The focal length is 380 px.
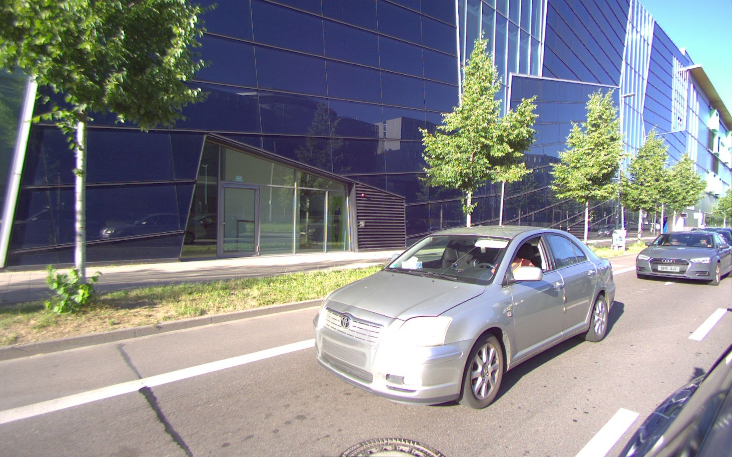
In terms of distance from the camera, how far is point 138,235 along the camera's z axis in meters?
9.86

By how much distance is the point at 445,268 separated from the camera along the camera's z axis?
426 centimetres

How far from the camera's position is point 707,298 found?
7.87 metres

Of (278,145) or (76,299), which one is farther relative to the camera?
(278,145)

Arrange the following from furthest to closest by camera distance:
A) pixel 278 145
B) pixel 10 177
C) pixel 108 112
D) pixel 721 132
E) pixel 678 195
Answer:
pixel 721 132, pixel 678 195, pixel 278 145, pixel 10 177, pixel 108 112

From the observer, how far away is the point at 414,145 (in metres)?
16.6

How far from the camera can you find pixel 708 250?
9982mm

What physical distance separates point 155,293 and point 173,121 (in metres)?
2.89

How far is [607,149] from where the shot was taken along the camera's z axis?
17514mm

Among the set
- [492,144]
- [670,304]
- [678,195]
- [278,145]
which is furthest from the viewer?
[678,195]

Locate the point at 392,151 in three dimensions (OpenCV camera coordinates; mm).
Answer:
(1321, -2915, 15730)

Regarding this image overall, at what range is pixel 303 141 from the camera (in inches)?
512

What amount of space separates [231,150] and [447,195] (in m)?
10.0

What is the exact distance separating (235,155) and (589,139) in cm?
1626

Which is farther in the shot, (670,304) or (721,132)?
(721,132)

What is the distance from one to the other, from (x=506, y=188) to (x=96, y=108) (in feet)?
66.2

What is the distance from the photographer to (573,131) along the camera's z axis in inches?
741

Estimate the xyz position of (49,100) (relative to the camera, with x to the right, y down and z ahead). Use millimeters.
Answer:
(-4336, -1661, 5263)

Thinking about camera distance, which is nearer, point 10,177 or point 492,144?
point 10,177

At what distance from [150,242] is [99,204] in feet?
4.76

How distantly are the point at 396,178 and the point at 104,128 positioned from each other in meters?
10.3

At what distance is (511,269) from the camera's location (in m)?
4.46

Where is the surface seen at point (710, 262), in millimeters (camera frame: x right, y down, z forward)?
(8965, 936, 9712)
